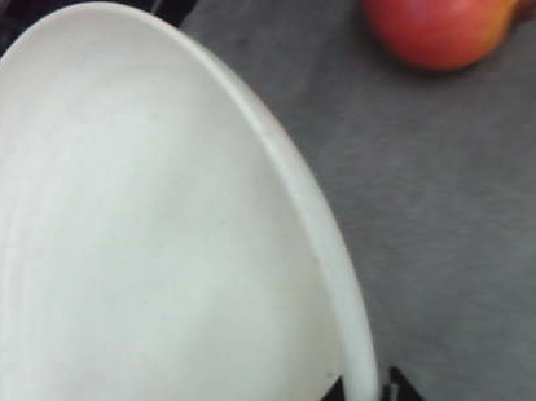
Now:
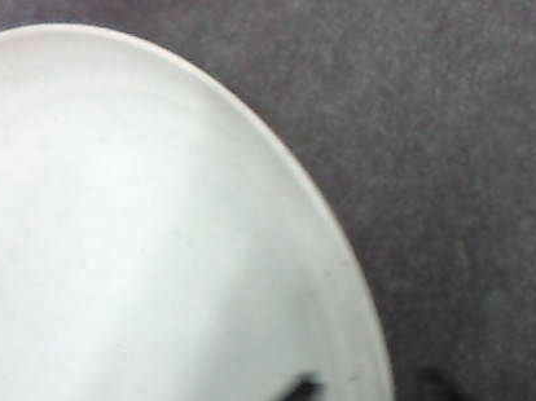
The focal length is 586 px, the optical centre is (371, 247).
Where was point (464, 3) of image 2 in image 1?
[474, 172]
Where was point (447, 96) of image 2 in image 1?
[468, 210]
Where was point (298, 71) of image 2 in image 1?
[397, 194]
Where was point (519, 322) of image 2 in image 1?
[500, 306]
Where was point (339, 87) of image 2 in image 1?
[418, 203]
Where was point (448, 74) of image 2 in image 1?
[468, 201]
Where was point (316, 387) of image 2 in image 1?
on the gripper
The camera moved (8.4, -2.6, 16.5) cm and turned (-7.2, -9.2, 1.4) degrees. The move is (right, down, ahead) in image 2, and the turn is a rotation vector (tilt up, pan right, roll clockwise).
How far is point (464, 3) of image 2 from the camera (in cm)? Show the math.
Match in image 1: (474, 172)
Lens distortion: small
Without the rotation = (474, 172) rotated by (7.2, 9.2, -1.4) degrees = (576, 86)
Disparity in x = 576 - 464 = 112 px
Pixels from centre = 576 - 371 = 205 px
Depth = (focal length * move right - pixels from centre * move ahead) / disparity = (586 * 8.4 - 205 * 16.5) / 112 = (4922.4 - 3382.5) / 112 = 1539.9 / 112 = 13.7 cm
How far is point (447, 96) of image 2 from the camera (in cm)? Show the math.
Match in image 1: (468, 210)
Lens distortion: small
Without the rotation = (468, 210) rotated by (7.2, 9.2, -1.4) degrees = (569, 128)
Disparity in x = 569 - 447 = 122 px
Pixels from centre = 569 - 371 = 198 px
Depth = (focal length * move right - pixels from centre * move ahead) / disparity = (586 * 8.4 - 198 * 16.5) / 122 = (4922.4 - 3267) / 122 = 1655.4 / 122 = 13.6 cm
